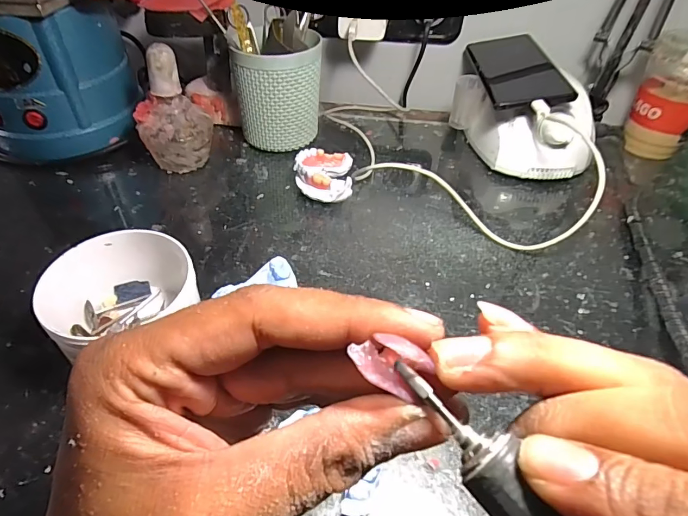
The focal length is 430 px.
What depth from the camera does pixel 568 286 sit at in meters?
0.359

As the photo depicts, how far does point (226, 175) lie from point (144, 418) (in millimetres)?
377

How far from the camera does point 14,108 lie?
40.0cm

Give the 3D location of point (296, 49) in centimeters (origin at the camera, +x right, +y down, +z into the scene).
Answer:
(-4.6, -20.0, 40.6)

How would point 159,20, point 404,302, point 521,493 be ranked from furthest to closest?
point 159,20 > point 404,302 > point 521,493

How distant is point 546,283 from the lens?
1.180 ft

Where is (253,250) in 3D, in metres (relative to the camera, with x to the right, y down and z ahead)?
(-0.080, -0.007, 0.369)

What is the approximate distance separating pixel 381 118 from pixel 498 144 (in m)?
0.167

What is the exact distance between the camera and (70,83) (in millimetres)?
404

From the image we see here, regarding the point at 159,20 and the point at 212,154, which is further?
the point at 212,154

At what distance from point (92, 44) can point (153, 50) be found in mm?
95

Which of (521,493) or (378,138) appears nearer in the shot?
(521,493)

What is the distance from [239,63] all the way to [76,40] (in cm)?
15.9

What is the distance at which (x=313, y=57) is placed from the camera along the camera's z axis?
425mm

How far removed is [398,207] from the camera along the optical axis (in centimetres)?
42.4

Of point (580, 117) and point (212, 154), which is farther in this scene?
point (212, 154)

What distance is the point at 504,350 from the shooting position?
0.106m

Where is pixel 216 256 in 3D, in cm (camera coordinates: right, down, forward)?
(-11.1, -0.2, 36.1)

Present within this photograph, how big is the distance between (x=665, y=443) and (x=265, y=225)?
34.2 cm

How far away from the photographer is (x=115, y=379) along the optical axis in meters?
0.104

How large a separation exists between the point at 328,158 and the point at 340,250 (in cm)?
11.2

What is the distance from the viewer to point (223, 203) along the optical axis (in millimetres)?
412

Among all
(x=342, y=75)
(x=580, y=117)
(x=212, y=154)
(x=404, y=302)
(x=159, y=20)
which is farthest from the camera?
(x=342, y=75)
